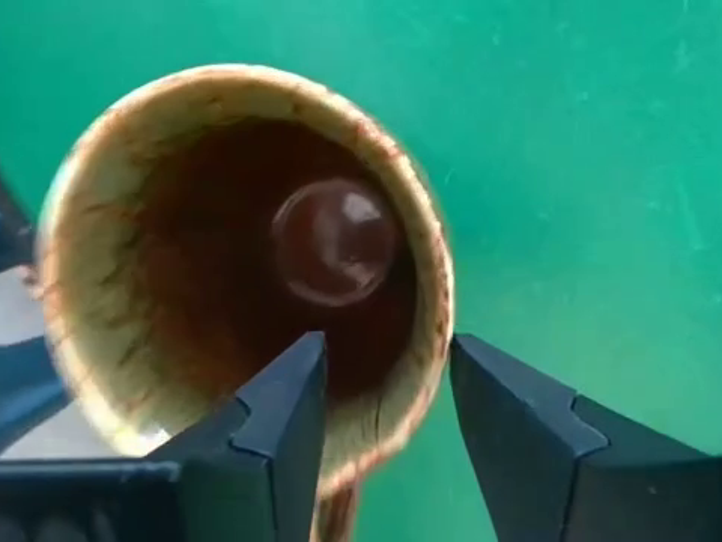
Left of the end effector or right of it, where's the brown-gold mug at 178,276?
left
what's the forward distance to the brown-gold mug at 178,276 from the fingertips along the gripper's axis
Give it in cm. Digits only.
4.2
